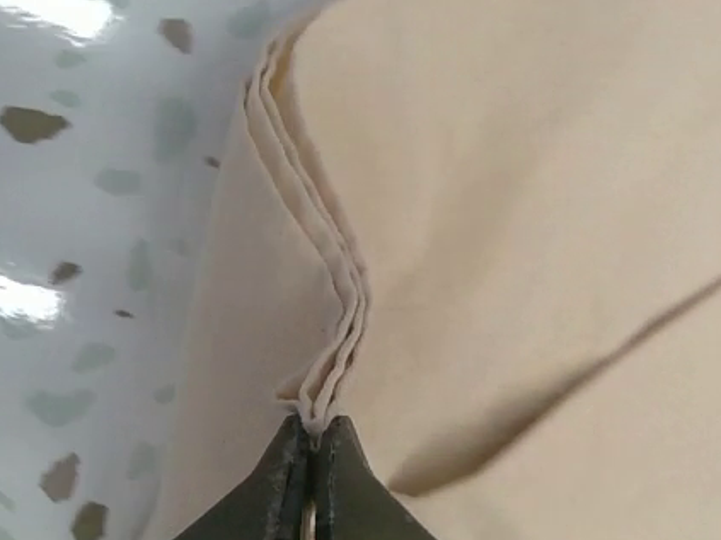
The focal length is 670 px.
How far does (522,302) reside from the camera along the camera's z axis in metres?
0.265

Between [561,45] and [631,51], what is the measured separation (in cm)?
3.0

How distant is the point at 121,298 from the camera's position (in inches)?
8.81

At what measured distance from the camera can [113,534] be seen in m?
0.247

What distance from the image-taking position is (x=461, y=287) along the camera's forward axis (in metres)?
0.255

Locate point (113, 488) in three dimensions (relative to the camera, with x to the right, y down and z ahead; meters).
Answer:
(-0.092, 0.081, 0.242)

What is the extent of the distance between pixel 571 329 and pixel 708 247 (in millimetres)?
72

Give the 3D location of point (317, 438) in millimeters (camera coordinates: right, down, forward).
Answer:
(-8, 32, 126)

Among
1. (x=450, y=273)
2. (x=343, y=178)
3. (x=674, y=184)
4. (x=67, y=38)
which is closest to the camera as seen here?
(x=67, y=38)

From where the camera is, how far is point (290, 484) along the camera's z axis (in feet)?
0.327

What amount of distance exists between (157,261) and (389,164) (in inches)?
3.38

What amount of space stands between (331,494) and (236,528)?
0.017 metres

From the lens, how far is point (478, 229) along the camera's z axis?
251 mm

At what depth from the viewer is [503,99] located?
0.788 feet

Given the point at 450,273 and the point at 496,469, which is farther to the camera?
the point at 496,469

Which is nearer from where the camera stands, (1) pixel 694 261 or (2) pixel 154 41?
(2) pixel 154 41

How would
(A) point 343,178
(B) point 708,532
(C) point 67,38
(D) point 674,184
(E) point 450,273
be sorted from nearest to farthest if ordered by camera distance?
(C) point 67,38 < (A) point 343,178 < (E) point 450,273 < (D) point 674,184 < (B) point 708,532

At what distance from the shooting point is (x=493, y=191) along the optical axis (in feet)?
0.814

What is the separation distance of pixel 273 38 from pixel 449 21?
6.0 cm

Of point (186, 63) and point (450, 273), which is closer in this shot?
point (186, 63)

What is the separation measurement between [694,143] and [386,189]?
0.435 feet

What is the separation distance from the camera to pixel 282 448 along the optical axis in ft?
0.380

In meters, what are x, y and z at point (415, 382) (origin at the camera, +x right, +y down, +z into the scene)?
(0.021, 0.044, 0.259)
